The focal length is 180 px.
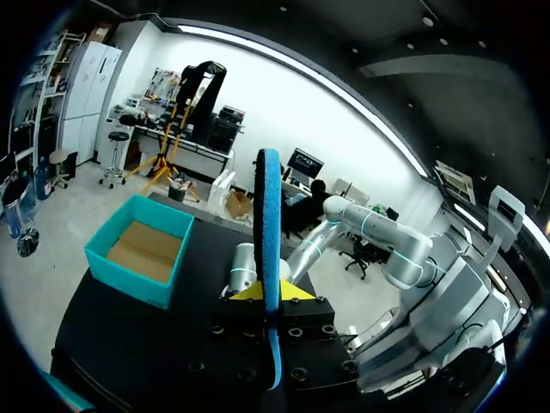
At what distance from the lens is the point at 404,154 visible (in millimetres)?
3307

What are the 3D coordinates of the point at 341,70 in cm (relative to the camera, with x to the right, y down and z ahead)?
(108.1, -222.2, 210.8)

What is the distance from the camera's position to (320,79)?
87.78 inches

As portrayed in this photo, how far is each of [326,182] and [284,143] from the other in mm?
1155

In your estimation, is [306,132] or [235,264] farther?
[306,132]

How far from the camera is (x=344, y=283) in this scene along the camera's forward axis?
7.967 feet

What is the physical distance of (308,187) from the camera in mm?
3046

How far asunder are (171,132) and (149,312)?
2.594 m

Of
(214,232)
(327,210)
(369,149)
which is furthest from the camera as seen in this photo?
(369,149)

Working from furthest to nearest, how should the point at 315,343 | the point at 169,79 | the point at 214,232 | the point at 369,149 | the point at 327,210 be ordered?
the point at 369,149
the point at 169,79
the point at 214,232
the point at 327,210
the point at 315,343

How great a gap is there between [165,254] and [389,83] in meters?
3.726

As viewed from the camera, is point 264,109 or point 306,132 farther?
point 306,132

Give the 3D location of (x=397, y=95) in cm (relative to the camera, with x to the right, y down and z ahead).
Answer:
(227.8, -211.2, 225.6)

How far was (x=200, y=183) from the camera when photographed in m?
3.052

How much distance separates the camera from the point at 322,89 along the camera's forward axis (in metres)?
2.580

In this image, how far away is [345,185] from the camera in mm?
3352

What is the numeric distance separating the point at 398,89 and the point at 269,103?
2.367 meters

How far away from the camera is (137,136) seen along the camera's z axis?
2.407 meters

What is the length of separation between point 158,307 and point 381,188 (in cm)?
437.7

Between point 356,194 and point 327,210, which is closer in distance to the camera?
point 327,210

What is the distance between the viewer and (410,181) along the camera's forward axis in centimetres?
369.4

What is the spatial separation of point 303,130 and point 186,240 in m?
2.836

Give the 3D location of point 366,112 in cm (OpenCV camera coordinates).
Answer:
(158.8, -168.3, 248.4)
